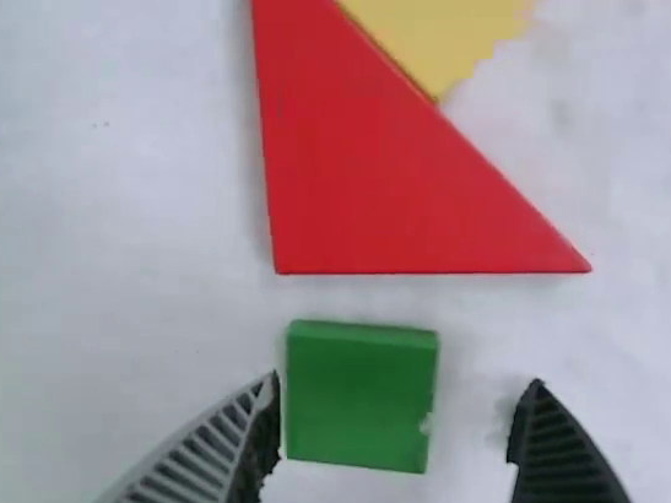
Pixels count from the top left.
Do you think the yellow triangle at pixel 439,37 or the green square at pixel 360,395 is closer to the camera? The yellow triangle
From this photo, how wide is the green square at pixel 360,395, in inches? 1.4 in
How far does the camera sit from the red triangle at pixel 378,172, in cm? 11.2 cm
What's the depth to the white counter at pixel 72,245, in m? 0.134 m
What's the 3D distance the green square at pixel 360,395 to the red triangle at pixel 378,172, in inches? 2.0 in
